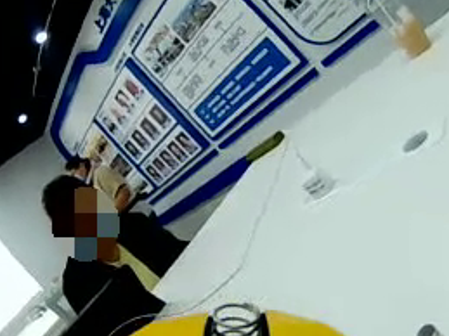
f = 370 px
The range from the camera to the spot at pixel column 239, row 236 is 72 centimeters.
The estimated distance from the spot at pixel column 408, row 25 to the spot at pixel column 306, row 91 is 182 centimeters.
The range from the camera to the spot at pixel column 324, row 75 is 233 centimeters.
In this image, the depth of the spot at pixel column 297, row 284 is roughly 41 centimeters.
A string stretched from the spot at pixel column 239, row 236 to the spot at pixel column 195, row 262 would measure 15 centimeters.
The camera sees the spot at pixel column 209, row 97 at a depth of 295 centimeters.
Measured from the camera, the spot at pixel column 408, row 25 is 68 centimeters away.
Between the spot at pixel column 306, row 91 and the spot at pixel column 195, row 262, the more distant from the lens is the spot at pixel column 306, row 91.
